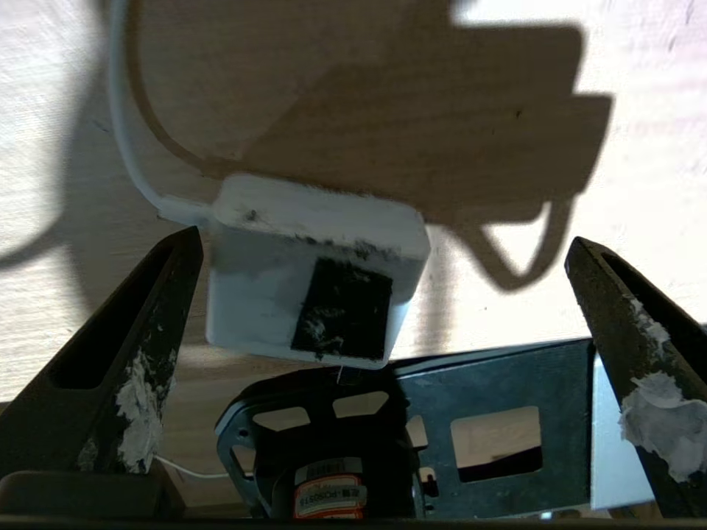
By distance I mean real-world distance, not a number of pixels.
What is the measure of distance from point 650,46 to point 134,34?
146 millimetres

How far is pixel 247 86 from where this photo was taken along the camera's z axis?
0.143 m

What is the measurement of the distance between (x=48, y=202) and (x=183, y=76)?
0.064m

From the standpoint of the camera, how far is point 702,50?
13.9 centimetres

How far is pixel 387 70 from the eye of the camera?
5.57 inches

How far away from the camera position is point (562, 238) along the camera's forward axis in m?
0.167

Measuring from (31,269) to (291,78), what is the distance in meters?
0.116

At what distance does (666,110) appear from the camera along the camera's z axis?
14.6 cm

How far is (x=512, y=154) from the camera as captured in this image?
0.153 metres

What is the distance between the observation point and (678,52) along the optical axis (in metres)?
0.140

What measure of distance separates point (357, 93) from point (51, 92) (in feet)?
0.296

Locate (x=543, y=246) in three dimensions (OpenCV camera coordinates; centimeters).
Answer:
(6.6, -0.6, 16.8)

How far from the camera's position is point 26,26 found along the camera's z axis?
13.2cm

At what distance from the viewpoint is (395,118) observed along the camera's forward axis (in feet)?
0.485

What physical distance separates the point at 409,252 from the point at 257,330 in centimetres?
4.8

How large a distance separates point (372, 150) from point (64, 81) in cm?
9.3

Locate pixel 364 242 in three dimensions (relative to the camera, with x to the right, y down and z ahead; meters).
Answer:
(0.003, -0.006, 0.128)

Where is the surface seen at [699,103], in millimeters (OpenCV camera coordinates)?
(103, -48, 145)
